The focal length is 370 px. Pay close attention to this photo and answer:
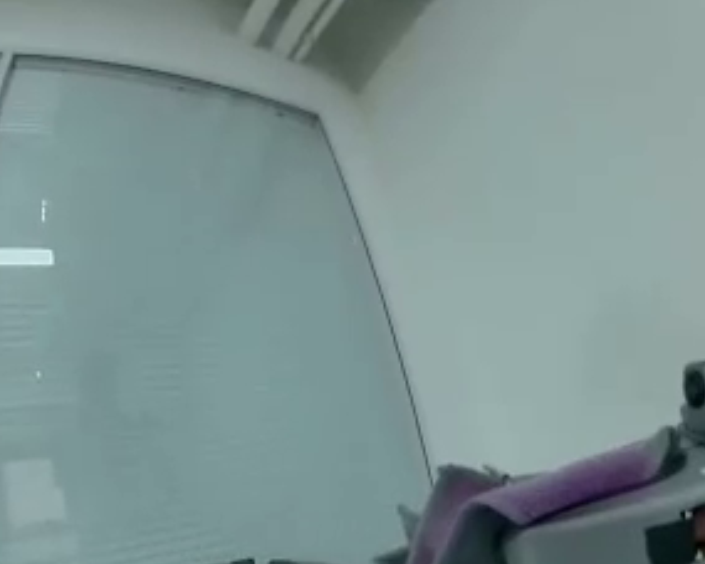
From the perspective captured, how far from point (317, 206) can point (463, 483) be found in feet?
3.736

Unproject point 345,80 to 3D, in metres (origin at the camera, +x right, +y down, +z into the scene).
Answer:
(-0.006, -0.973, 1.820)

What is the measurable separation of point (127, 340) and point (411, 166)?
1160 millimetres

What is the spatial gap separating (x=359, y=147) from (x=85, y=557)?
1.587 metres

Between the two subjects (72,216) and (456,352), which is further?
(456,352)

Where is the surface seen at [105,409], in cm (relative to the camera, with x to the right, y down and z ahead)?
(-45.2, 21.7, 55.7)

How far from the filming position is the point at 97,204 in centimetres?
77.2

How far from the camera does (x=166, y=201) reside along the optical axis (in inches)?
35.28

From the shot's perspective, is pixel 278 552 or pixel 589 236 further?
pixel 589 236

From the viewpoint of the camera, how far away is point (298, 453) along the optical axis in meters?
0.764

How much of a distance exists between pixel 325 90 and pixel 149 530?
68.35 inches

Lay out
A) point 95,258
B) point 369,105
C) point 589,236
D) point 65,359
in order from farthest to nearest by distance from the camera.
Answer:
point 369,105 > point 589,236 > point 95,258 > point 65,359

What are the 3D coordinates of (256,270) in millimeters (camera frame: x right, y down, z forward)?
(-243, -34, 950)

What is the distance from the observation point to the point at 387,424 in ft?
3.191

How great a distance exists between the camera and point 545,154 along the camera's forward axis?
110.2 cm

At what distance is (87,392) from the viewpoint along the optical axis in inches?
21.76

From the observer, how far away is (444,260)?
49.03 inches

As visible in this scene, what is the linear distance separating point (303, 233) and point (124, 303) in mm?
567

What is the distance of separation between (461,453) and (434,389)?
0.695ft

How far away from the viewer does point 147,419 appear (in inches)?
23.55

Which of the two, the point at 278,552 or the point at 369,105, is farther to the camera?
the point at 369,105

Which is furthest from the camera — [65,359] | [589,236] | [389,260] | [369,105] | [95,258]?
[369,105]

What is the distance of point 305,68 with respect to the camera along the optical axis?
166.3 centimetres
